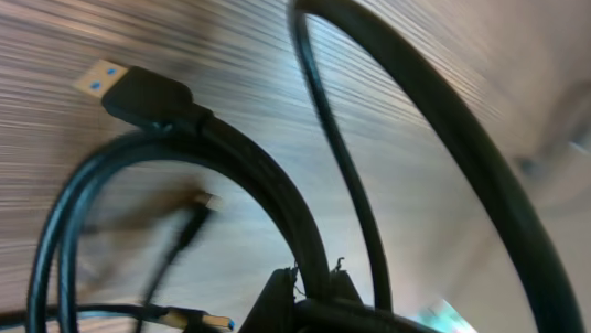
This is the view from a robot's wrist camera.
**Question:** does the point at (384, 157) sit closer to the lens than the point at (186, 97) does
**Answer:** No.

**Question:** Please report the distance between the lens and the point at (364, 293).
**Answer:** The point at (364, 293) sits about 40.8 centimeters away.

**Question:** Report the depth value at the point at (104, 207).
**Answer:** Its depth is about 14.1 centimeters.

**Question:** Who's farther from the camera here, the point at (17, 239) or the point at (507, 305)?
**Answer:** The point at (507, 305) is farther.

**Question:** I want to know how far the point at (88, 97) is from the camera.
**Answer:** 11.3 centimeters, roughly.

